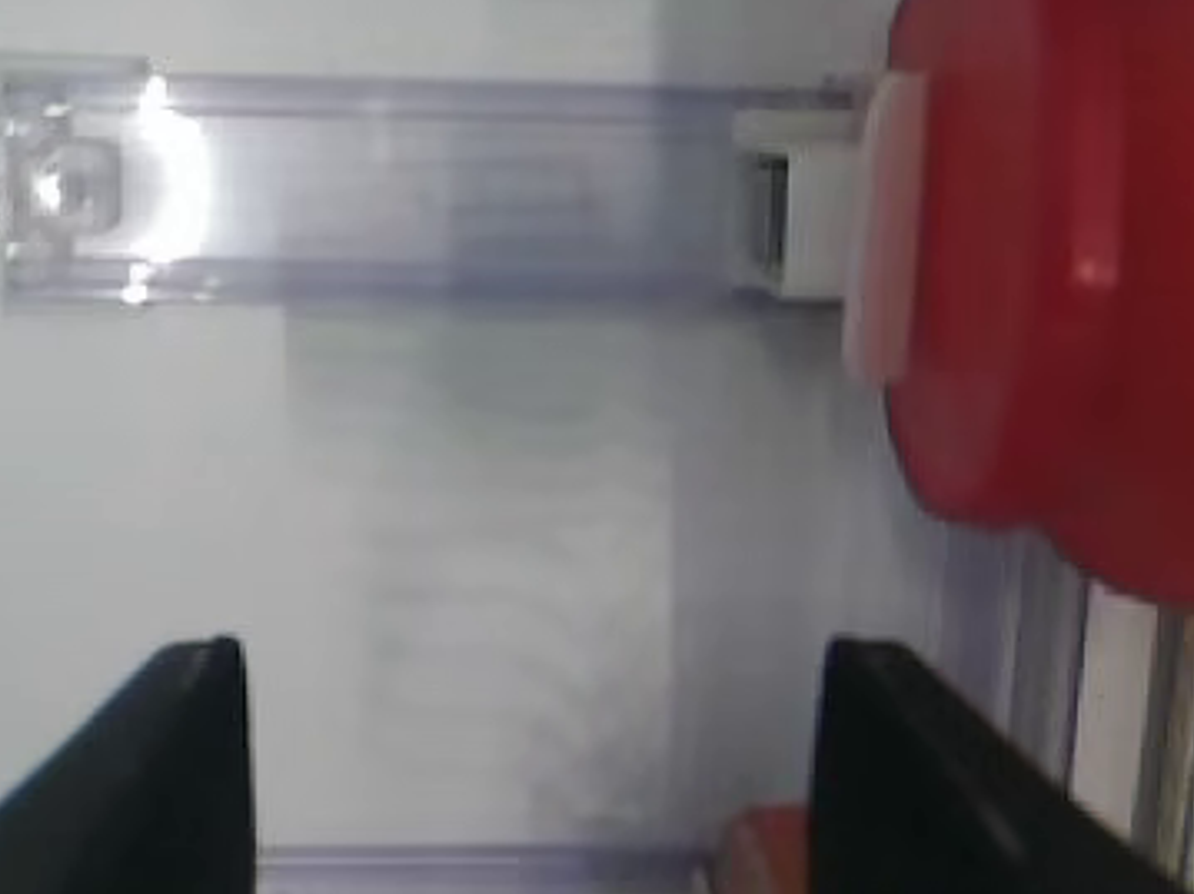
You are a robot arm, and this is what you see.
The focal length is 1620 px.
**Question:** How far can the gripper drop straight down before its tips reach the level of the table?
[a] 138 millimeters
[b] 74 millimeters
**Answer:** a

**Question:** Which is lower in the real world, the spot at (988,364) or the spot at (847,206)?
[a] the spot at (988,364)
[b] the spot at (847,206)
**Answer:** b

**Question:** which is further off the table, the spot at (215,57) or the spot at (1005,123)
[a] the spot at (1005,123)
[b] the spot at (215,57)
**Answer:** a

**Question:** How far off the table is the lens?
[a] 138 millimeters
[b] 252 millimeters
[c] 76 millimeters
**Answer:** b

